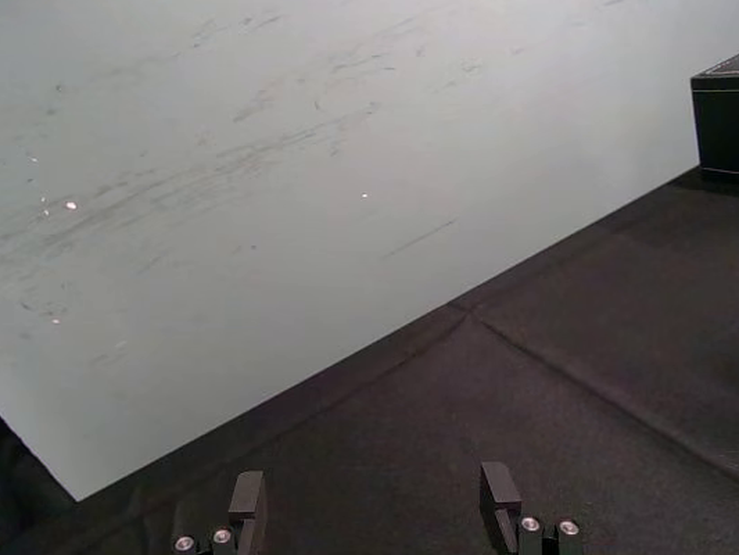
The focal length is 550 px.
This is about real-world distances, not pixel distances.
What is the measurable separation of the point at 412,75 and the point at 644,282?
35.6cm

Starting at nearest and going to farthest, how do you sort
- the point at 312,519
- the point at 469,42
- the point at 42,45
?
the point at 312,519
the point at 42,45
the point at 469,42

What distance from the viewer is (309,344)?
711 millimetres

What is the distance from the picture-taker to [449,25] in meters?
0.652

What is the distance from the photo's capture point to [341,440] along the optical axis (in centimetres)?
45.5

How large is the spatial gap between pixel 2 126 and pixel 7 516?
0.416 metres

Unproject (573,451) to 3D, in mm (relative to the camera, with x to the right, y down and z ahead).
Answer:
(128, 109, 347)

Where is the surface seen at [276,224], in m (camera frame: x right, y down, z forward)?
(-0.111, -0.064, 0.655)

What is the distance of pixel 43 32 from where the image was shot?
560mm

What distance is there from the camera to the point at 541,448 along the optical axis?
0.361 m

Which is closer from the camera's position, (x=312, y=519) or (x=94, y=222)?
(x=312, y=519)

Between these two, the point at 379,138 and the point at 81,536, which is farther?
the point at 379,138

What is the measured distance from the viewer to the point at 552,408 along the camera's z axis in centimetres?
38.9

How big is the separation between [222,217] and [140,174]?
100 millimetres

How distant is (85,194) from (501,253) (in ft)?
1.734

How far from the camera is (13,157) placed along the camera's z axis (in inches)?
22.65

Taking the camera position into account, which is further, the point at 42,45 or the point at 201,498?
the point at 42,45

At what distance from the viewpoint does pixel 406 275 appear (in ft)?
2.390

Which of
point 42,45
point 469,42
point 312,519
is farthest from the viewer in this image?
point 469,42

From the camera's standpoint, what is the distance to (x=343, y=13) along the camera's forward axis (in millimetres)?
614

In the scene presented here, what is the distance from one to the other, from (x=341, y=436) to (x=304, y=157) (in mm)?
334

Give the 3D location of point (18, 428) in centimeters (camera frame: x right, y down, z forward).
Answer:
(-41.2, 17.7, 62.9)

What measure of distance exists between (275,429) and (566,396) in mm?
257
